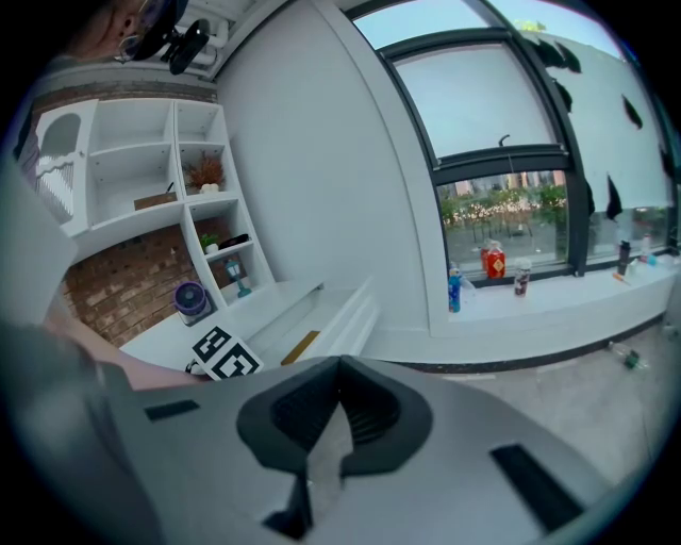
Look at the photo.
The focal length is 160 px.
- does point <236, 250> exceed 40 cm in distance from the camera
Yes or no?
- yes
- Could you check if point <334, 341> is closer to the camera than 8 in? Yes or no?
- no
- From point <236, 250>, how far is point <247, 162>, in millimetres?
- 534 mm
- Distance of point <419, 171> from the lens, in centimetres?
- 49.3 cm
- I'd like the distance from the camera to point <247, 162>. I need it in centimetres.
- 75.2 cm
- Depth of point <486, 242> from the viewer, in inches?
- 29.0 in
